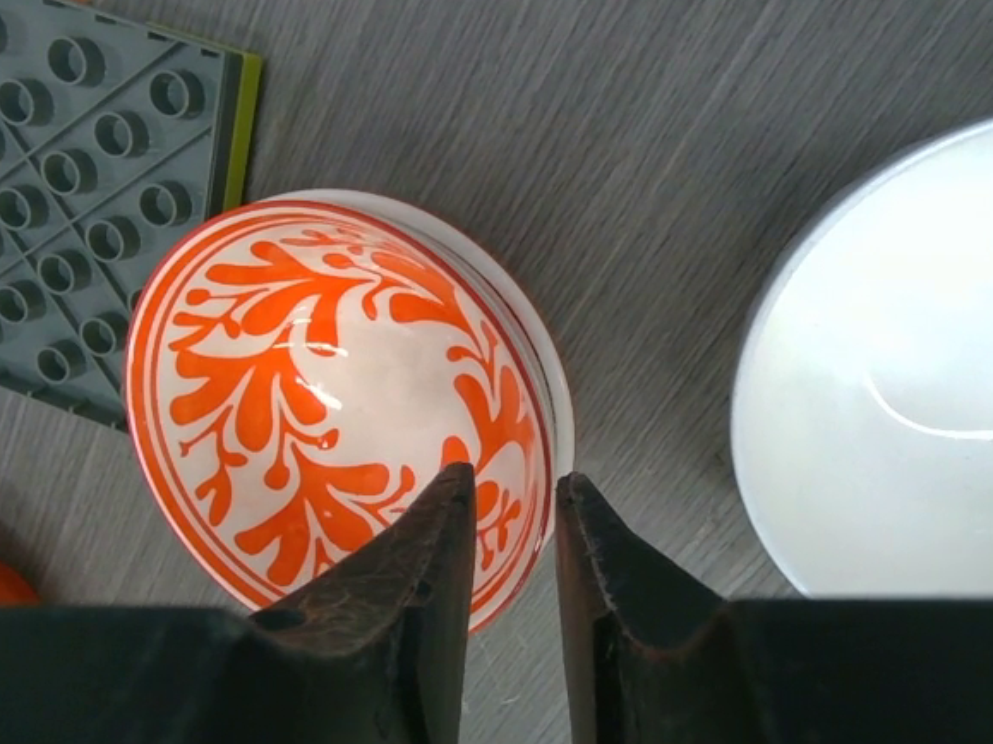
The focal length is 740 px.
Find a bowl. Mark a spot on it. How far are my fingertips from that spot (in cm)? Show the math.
Where the fingertips would meet: at (512, 488), depth: about 14.9 cm
Bowl: at (342, 354), depth: about 20.7 cm
Forward = object depth - fingertip depth = 20.7 - 14.9 = 5.8 cm
Right of the fingertips: about -4.9 cm
Down from the fingertips: about -3.0 cm
Distance = sqrt(forward^2 + right^2 + down^2) = sqrt(5.8^2 + (-4.9)^2 + (-3.0)^2) = 8.2 cm
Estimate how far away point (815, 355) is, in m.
0.194
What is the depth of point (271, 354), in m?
0.203
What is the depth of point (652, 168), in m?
0.206
